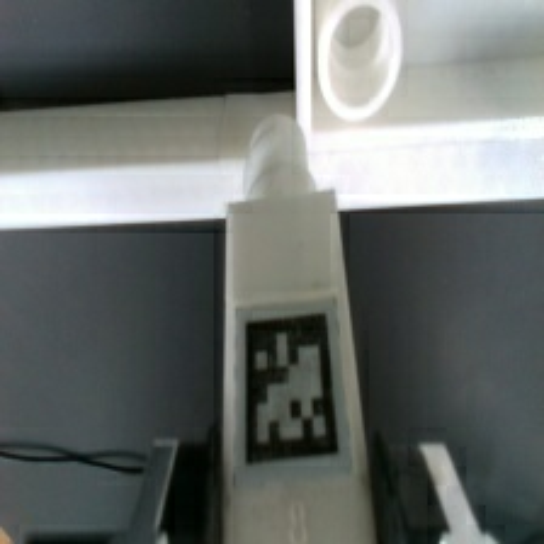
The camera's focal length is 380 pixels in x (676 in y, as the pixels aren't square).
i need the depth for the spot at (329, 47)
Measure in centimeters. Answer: 15.3 cm
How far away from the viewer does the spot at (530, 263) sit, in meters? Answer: 0.237 m
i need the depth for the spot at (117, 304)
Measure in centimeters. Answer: 26.7 cm
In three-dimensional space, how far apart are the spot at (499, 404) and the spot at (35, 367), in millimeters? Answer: 367 mm
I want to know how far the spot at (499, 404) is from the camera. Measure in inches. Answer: 12.0 in
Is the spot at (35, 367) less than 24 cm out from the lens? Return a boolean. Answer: False
